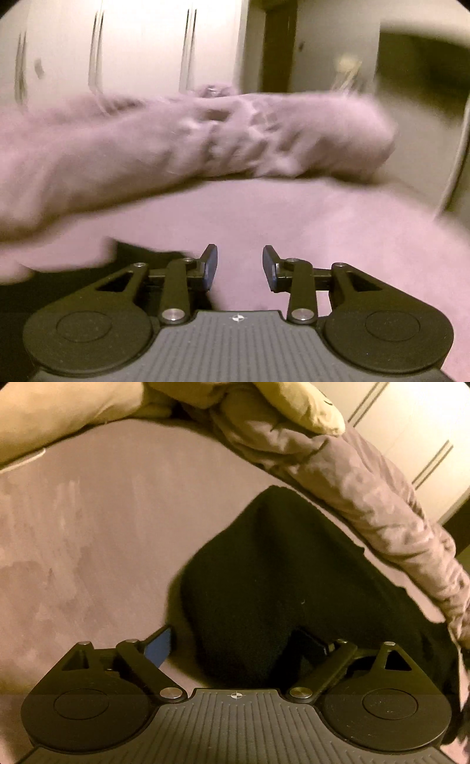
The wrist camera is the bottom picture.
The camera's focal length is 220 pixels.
Input: how far the rumpled blanket at column 367, row 494 from the mauve bed at column 87, row 523
Output: approximately 49 cm
Input: Tell me which of the mauve bed at column 87, row 523 and the surface at column 272, row 393 sits nearer to the lens.
Output: the mauve bed at column 87, row 523
Input: Which lies at a shorter distance from the camera: the rumpled blanket at column 367, row 494 or the surface at column 152, row 459?
Output: the surface at column 152, row 459
Input: Could you estimate how far the surface at column 249, row 747 is from the camera?
Output: approximately 4 cm
Input: What's the camera's distance to the surface at column 160, row 562?
Output: approximately 18 cm
Input: The surface at column 224, row 674 is less than 30 cm from camera, true?
Output: yes
Input: Is the camera closer to the surface at column 186, row 470 than to the surface at column 148, row 494?
Output: no
Input: Could you work out the distance between the surface at column 272, row 393 and the surface at column 186, row 470?
Output: approximately 24 cm
